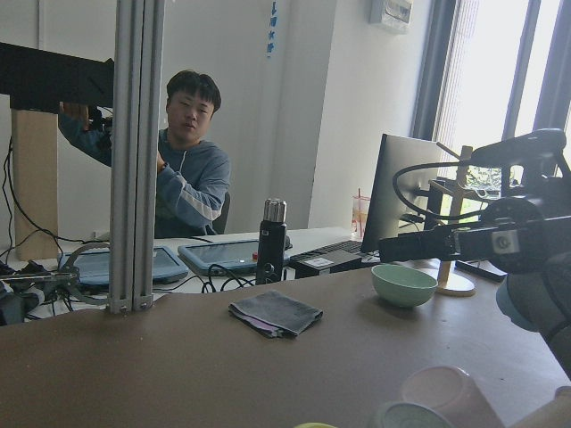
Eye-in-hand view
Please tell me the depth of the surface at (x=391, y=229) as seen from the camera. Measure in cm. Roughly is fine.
121 centimetres.
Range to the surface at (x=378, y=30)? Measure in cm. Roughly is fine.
276 centimetres.
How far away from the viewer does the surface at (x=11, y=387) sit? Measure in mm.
469 millimetres.
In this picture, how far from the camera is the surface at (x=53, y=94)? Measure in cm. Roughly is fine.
107 centimetres.
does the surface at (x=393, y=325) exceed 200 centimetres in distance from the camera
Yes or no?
No.
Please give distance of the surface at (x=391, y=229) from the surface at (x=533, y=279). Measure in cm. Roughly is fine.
86 centimetres.
